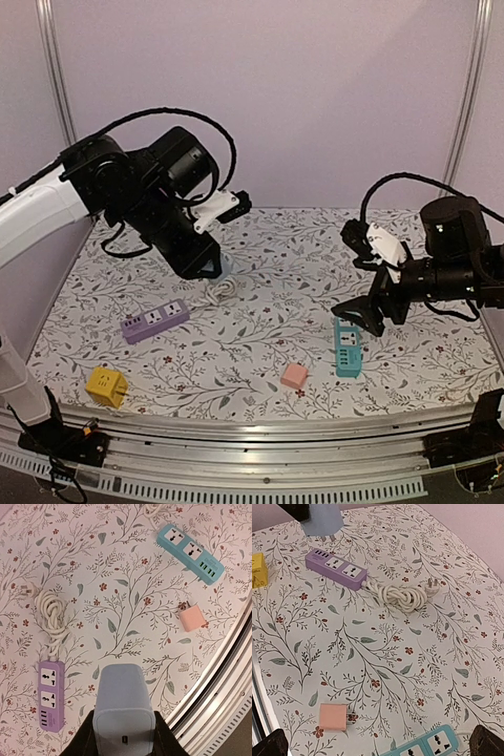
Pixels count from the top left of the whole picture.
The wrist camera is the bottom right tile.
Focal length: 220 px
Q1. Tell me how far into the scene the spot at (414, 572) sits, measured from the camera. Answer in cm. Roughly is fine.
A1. 55 centimetres

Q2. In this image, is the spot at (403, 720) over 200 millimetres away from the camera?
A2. yes

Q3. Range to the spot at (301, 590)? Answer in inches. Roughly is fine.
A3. 18 inches

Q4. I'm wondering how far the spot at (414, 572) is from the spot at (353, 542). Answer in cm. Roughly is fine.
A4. 20 centimetres

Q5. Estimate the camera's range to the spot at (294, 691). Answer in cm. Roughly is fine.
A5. 34 centimetres

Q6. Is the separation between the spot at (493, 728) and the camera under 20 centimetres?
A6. no

